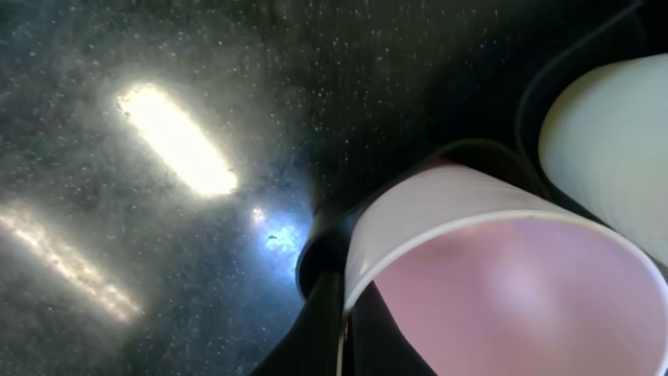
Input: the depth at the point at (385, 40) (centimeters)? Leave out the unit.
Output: 13.8
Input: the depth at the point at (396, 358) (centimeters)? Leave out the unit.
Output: 6.1
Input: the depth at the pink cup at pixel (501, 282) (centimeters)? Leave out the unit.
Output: 12.1
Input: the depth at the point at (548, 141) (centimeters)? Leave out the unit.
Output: 14.1
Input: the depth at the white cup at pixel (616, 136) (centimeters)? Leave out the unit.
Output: 10.7
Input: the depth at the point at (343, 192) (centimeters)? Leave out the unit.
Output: 15.0
